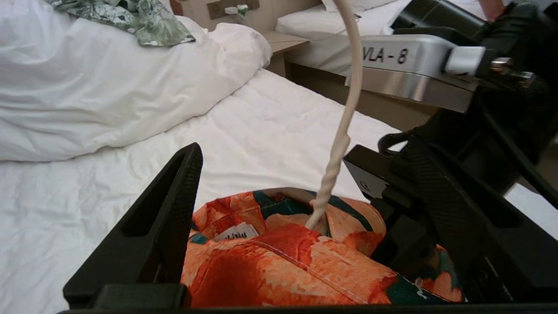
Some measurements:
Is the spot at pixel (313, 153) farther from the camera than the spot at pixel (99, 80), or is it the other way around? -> The spot at pixel (99, 80)
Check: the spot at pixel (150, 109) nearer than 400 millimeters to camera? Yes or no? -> No
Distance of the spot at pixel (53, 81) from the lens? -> About 711 millimeters
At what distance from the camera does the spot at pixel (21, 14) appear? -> About 693 millimeters
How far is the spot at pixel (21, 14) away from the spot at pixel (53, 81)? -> About 171 millimeters
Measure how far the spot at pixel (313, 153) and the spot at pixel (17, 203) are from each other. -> About 680 millimeters
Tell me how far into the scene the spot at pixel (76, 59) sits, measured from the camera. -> About 713 millimeters
